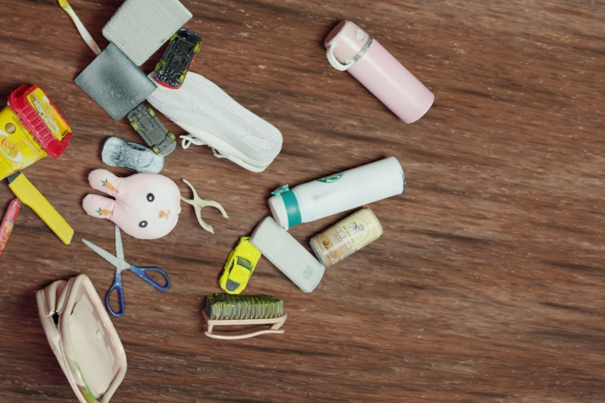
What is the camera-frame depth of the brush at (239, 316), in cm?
124.7
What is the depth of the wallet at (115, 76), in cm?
110.9
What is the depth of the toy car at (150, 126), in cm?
115.4
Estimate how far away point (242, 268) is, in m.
1.22
